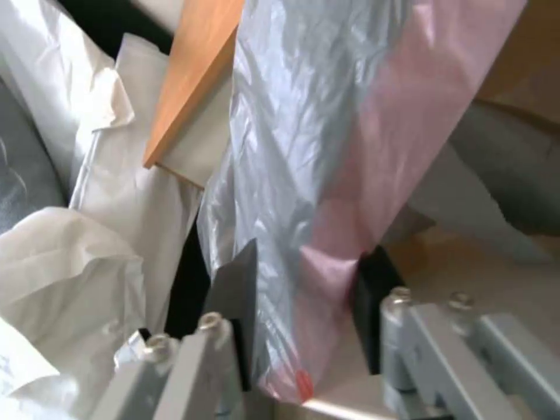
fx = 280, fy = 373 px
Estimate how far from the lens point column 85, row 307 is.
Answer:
Estimated at 43.1 centimetres.
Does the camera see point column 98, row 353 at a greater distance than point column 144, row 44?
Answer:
no
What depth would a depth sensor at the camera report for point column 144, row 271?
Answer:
I'd say 53.1 centimetres.
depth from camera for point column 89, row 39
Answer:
58.8 centimetres from the camera.
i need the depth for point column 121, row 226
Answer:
It's roughly 53.3 centimetres from the lens.
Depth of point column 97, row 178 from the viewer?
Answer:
About 54.0 centimetres.
